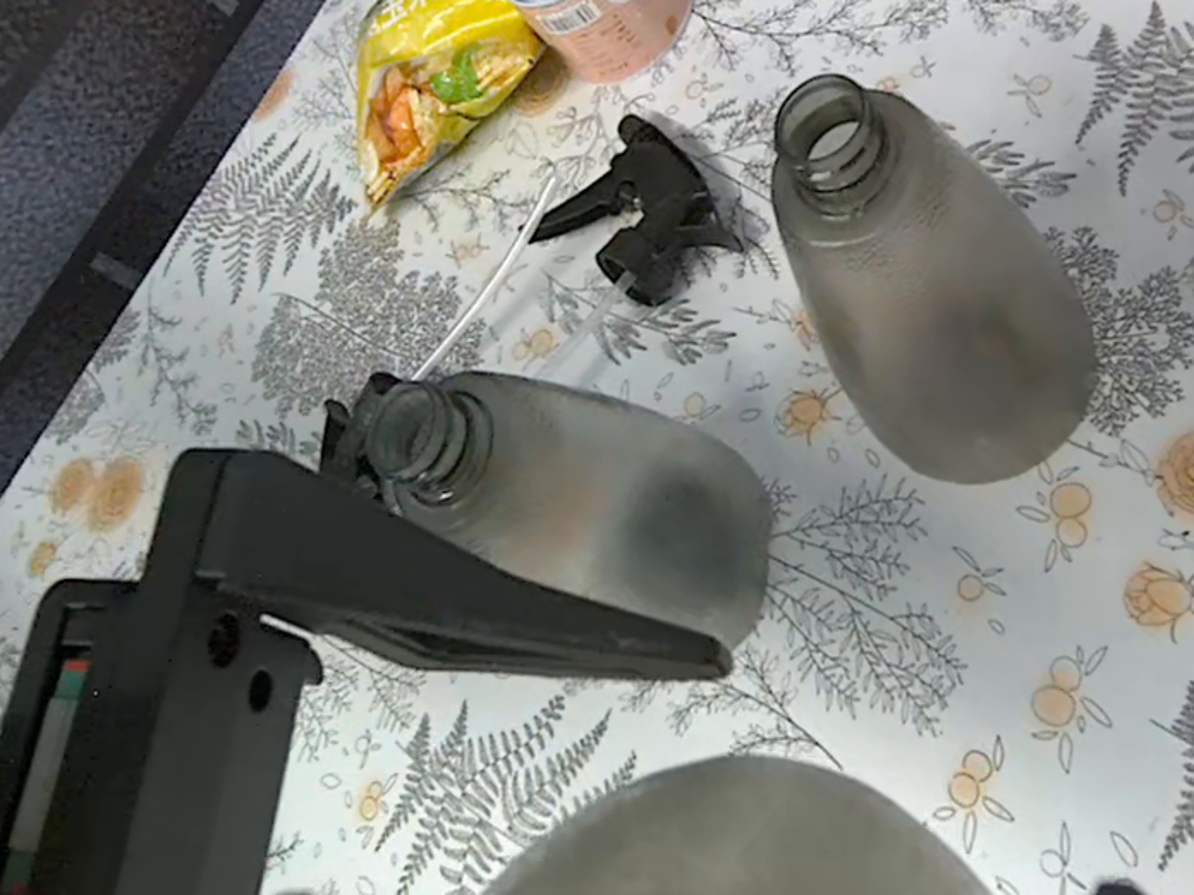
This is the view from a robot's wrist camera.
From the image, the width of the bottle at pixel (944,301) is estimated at 65 mm.
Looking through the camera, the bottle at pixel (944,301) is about 318 mm away.
